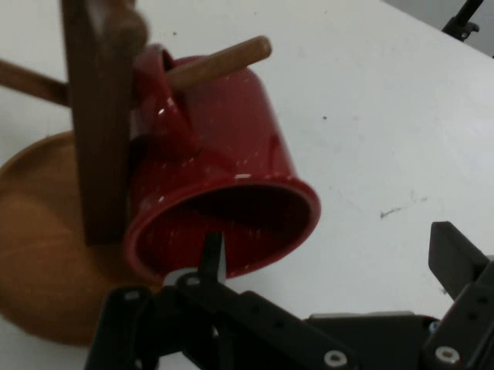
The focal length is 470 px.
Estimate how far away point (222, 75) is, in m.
0.187
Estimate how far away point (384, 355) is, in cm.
10.1
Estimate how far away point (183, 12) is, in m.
0.430
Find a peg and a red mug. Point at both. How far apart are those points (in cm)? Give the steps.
Peg: at (220, 62), depth: about 18.3 cm
Red mug: at (232, 154), depth: about 20.2 cm
Offset across the image: about 3.5 cm
Depth offset = 20.2 - 18.3 = 1.9 cm
Distance = sqrt(offset across the image^2 + depth offset^2) = sqrt(3.5^2 + 1.9^2) = 4.0 cm
